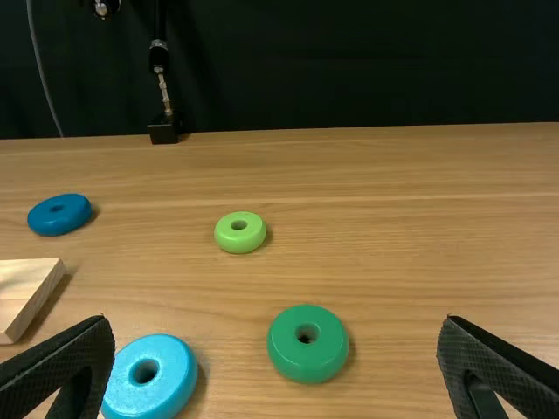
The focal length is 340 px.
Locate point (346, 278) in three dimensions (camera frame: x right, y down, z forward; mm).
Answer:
(66, 61, 308)

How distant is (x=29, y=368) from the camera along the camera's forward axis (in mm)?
65

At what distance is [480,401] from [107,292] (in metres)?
0.306

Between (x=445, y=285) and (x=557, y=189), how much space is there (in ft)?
0.795

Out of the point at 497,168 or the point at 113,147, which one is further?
the point at 113,147

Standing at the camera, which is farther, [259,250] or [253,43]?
[253,43]

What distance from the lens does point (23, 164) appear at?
21.51 inches

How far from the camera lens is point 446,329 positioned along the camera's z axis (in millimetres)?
90

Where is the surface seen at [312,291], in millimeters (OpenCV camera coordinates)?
(34, 71, 297)

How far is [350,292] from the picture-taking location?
0.294 m

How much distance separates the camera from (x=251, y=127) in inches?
28.21

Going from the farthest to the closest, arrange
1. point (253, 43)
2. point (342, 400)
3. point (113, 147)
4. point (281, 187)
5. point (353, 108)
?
point (353, 108), point (253, 43), point (113, 147), point (281, 187), point (342, 400)

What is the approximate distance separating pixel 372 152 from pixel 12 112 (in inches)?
29.55

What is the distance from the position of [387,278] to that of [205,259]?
0.174 m

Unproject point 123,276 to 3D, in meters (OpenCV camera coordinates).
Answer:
(-0.145, 0.063, 0.326)

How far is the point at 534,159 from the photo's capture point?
474mm

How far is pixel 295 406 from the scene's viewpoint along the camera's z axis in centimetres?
21.8

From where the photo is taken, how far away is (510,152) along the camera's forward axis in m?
0.493

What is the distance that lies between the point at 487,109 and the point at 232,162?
50.8 centimetres

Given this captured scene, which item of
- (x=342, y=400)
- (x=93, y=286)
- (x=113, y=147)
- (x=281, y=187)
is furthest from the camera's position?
(x=113, y=147)

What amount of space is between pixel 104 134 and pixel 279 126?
15.04 inches

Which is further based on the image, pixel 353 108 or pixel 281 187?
pixel 353 108

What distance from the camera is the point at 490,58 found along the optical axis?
0.600m
